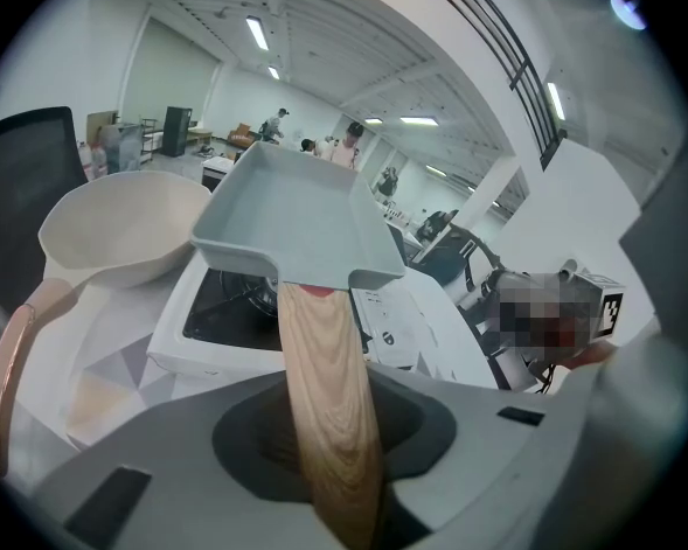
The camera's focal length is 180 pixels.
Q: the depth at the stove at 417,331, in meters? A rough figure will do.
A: Around 0.46 m
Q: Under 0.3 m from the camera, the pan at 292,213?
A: Yes
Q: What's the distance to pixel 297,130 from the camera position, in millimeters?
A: Around 4067 mm
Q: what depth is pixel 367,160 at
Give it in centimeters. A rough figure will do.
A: Around 498 cm
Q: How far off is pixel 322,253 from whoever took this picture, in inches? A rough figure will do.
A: Around 6 in
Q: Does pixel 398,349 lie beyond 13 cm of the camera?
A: Yes
